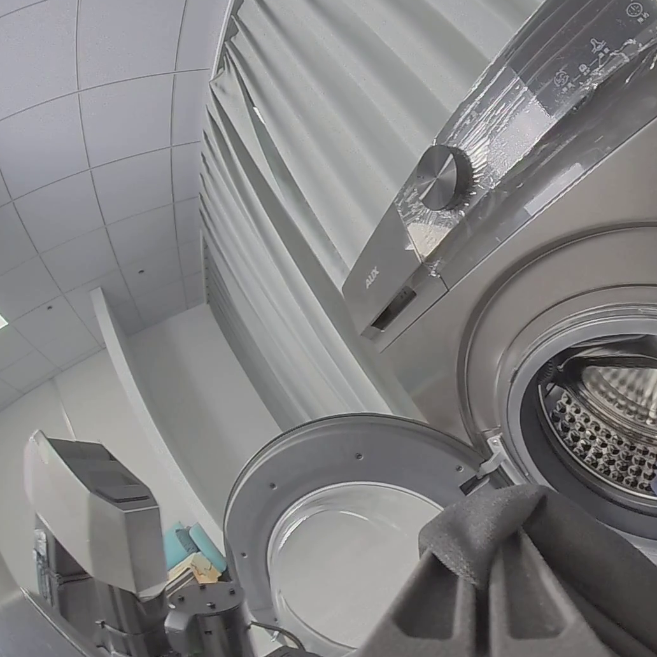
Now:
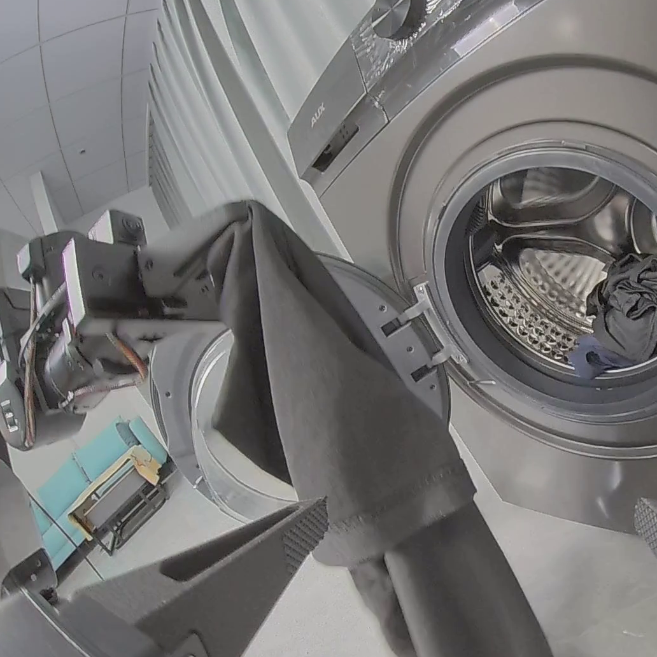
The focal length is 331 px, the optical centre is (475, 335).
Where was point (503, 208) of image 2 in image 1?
hidden
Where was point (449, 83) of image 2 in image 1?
[509, 254]
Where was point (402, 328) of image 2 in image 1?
[481, 484]
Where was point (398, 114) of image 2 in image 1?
[457, 283]
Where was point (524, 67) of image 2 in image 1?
[587, 235]
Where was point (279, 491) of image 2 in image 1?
[361, 642]
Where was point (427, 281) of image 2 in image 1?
[501, 433]
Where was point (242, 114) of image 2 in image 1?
[291, 245]
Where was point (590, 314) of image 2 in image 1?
out of view
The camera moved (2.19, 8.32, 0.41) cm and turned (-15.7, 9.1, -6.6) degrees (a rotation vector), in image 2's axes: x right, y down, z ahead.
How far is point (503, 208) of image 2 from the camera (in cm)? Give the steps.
Match in image 1: hidden, so can't triangulate
Estimated depth ≈ 65.2 cm
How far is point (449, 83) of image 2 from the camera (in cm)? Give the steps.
Match in image 1: (509, 254)
Lens distortion: too large to triangulate
Estimated depth ≈ 25.8 cm
